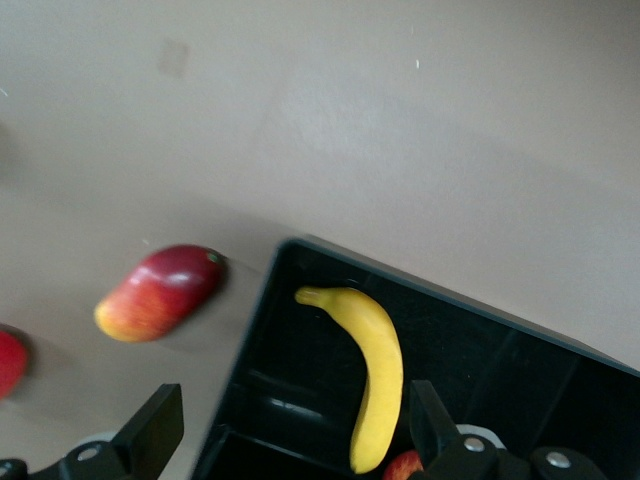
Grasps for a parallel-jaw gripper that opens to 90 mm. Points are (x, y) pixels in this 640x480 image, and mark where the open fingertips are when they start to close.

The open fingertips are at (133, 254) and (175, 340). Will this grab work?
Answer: Yes

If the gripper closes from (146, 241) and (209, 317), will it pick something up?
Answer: Yes

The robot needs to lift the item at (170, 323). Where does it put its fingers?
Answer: [[132, 258], [197, 325]]

